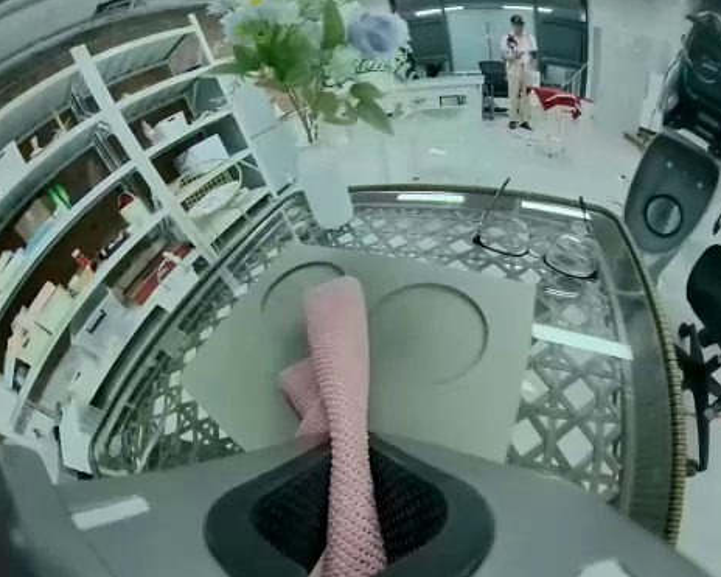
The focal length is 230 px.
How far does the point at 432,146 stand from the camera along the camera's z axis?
1.924m

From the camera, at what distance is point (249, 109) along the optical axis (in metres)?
1.924

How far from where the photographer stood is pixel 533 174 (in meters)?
1.687

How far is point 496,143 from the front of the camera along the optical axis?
7.593 ft

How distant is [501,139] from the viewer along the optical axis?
2.414 metres

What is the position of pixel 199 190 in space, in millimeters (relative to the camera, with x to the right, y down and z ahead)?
(-1434, -913, 1822)

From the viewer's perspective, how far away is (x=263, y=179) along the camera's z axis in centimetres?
225.6

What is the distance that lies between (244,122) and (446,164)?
1.942 metres

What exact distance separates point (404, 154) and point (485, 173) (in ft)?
2.400

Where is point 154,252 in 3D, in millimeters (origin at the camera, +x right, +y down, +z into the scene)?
(-1950, -386, 1817)

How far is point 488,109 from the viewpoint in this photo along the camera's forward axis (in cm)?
330.5

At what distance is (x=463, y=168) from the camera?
193.2cm

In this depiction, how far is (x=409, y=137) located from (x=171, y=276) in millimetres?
1905

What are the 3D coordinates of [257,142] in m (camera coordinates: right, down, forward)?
(-1.029, -1.500, 2.103)

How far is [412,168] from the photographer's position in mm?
2097
